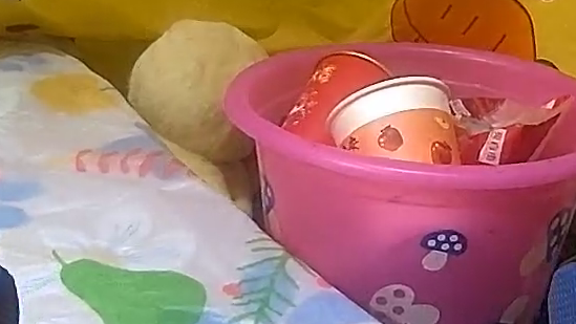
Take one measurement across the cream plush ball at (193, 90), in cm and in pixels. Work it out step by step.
Physical span: about 12.4 cm
Endpoints: (185, 149), (204, 21)
Apparent span = sqrt((204 - 185)^2 + (149 - 21)^2) = 129 px
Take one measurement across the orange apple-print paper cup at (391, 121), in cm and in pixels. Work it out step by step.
Physical span: about 6.6 cm
Endpoints: (329, 121), (452, 121)
Apparent span = 452 - 329 = 123 px
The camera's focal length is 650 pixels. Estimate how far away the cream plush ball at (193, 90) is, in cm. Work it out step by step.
Depth = focal length * physical span / apparent span = 650 * 12.4 / 129 = 62.5 cm
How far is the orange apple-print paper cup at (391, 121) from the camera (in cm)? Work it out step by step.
Depth = focal length * physical span / apparent span = 650 * 6.6 / 123 = 34.9 cm
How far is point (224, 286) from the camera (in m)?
0.328
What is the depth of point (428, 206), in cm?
29.9
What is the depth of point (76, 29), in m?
0.633
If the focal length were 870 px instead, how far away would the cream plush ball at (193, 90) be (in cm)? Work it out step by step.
Depth = focal length * physical span / apparent span = 870 * 12.4 / 129 = 83.6 cm
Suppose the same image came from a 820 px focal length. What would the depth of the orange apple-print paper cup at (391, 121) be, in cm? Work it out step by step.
Depth = focal length * physical span / apparent span = 820 * 6.6 / 123 = 44.0 cm
